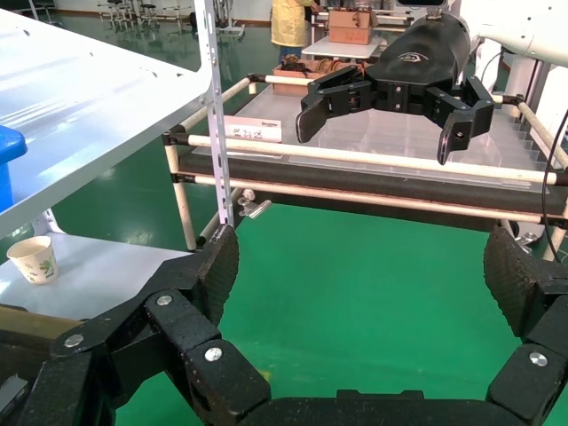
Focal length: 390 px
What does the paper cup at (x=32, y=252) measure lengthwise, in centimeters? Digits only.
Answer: 9.5
